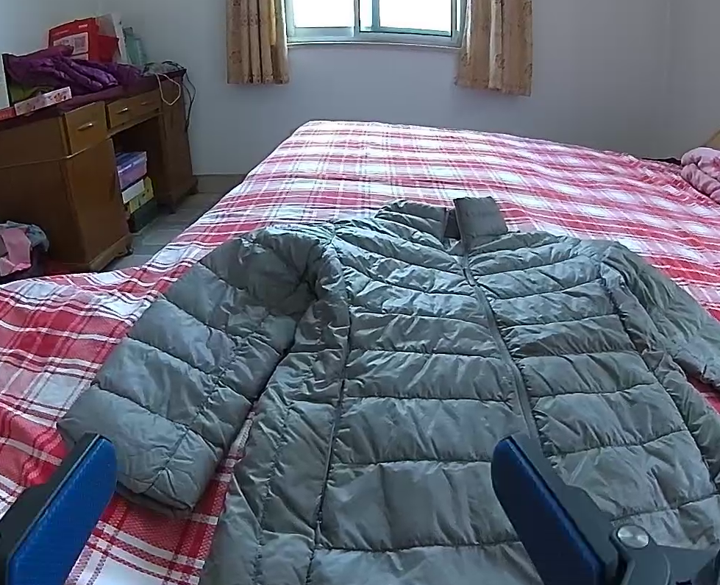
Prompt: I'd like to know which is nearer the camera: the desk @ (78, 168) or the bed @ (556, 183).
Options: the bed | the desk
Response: the bed

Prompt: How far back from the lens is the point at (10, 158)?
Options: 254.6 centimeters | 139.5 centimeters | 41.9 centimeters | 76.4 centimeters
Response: 139.5 centimeters

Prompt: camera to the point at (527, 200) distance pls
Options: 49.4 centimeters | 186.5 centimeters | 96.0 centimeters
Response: 96.0 centimeters

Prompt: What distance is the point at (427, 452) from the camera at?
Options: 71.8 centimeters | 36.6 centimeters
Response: 36.6 centimeters

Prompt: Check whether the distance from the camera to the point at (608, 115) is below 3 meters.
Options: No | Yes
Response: Yes

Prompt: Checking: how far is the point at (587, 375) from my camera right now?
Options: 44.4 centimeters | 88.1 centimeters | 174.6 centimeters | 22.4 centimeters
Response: 44.4 centimeters

